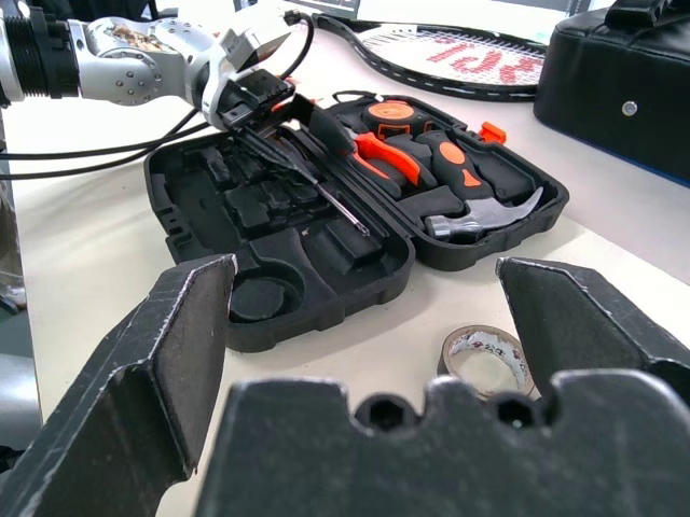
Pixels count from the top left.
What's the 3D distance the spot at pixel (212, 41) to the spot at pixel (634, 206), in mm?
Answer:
385 mm
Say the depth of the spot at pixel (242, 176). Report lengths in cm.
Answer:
37.3 cm
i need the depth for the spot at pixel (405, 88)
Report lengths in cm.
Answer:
58.0 cm
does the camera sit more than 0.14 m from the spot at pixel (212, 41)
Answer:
yes
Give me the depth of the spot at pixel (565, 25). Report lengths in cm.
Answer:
45.5 cm
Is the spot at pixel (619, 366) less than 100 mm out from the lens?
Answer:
yes
